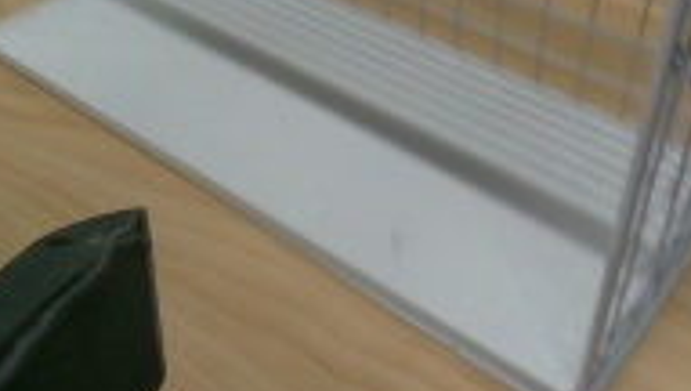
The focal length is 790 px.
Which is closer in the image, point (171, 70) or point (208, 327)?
point (208, 327)

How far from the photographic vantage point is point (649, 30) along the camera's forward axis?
450 millimetres

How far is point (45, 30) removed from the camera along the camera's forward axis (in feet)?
1.569

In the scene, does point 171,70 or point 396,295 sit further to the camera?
point 171,70

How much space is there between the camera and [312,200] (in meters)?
0.364

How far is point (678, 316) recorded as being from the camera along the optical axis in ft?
1.018

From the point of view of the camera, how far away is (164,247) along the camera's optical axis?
35.8cm

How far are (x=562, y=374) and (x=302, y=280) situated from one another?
0.379ft

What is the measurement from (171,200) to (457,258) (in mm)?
138

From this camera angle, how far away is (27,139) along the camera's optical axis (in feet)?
1.364

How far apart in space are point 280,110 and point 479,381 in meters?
0.183

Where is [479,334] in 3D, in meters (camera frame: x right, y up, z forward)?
(0.052, -0.054, 0.301)

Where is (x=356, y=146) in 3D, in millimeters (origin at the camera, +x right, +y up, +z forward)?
(7, 24, 389)

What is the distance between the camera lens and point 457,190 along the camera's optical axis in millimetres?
362

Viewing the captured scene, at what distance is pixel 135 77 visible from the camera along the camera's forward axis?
441 mm

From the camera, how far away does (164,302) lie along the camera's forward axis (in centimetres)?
33.6

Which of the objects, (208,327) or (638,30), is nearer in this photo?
(208,327)

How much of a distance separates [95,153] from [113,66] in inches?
2.63

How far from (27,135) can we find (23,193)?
0.044 m

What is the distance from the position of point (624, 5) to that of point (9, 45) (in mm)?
366

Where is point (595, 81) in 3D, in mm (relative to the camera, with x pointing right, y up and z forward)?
(138, 63, 420)
